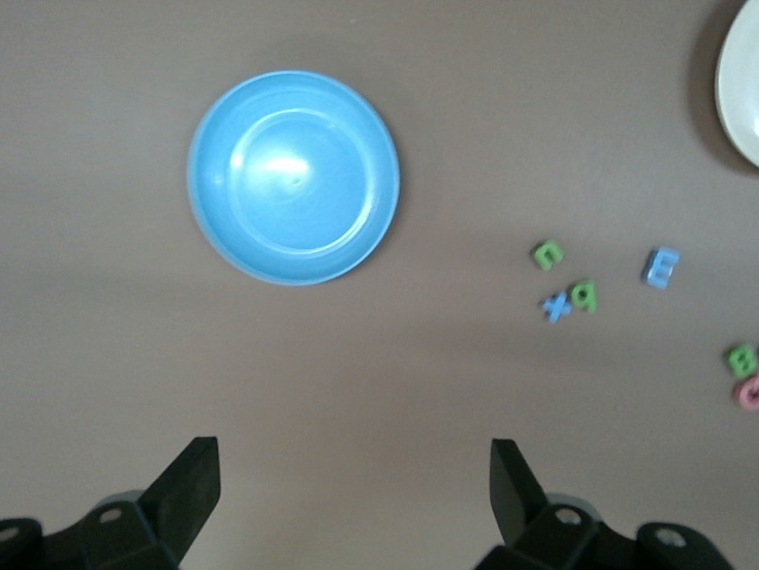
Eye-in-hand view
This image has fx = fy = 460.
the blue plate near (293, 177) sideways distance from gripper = 7.9 cm left
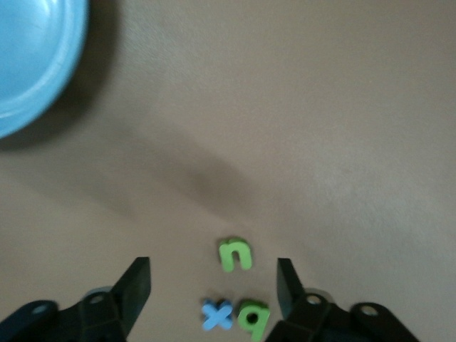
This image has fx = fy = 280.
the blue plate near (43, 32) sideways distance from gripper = 11.6 cm left
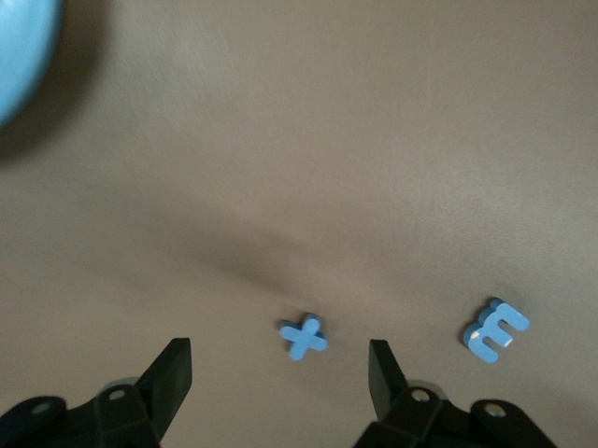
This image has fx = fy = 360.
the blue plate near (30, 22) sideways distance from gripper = 12.2 cm left
